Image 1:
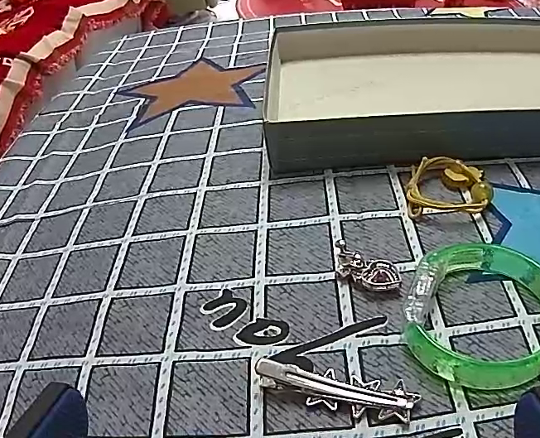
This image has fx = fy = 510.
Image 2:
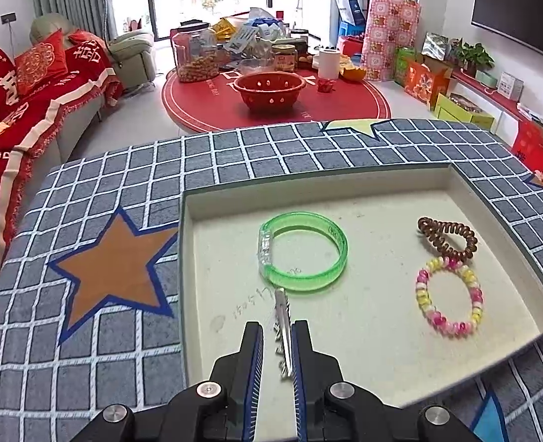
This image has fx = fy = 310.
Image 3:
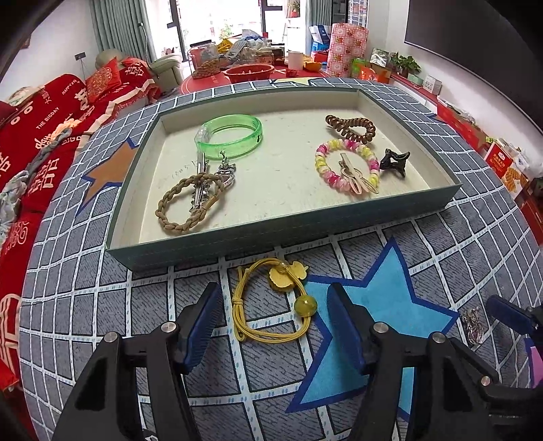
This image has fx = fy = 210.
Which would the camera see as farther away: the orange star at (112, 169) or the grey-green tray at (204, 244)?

the orange star

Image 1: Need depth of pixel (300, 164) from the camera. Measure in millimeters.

311 millimeters

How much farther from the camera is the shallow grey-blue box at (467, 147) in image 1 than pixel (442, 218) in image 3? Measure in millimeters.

146 millimeters

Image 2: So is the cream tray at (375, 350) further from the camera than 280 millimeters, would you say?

no

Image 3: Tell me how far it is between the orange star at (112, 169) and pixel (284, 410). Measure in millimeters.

314 millimeters

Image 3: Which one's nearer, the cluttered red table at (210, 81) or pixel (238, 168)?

pixel (238, 168)

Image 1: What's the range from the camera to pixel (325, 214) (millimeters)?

278 millimeters

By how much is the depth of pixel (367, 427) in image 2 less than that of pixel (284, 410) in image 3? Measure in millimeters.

27 millimeters

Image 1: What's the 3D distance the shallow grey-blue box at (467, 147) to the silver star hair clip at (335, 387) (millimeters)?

184 millimeters

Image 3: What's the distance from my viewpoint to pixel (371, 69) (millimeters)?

1506 millimeters

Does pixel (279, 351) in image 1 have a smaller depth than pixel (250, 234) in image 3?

no

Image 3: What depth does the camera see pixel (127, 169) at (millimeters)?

205 millimeters

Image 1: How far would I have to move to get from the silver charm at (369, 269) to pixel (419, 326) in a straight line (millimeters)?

48 millimeters

